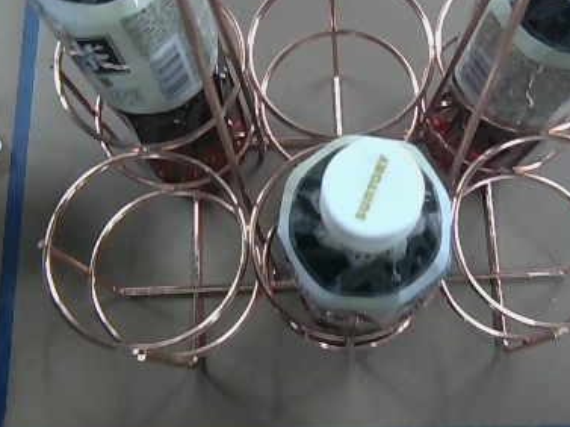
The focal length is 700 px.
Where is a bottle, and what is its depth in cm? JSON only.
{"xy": [365, 209], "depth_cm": 20.0}
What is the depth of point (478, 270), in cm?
41.5
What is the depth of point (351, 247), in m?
0.209
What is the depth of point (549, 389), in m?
0.400
